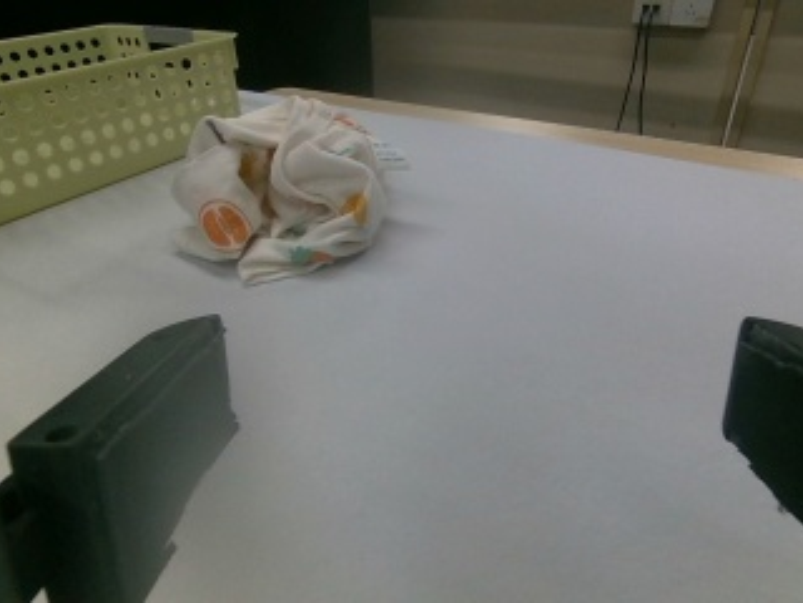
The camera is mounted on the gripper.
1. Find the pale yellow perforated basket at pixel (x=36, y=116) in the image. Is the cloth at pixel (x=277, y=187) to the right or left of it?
right
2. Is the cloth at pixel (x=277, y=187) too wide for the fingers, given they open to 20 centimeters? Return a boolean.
false
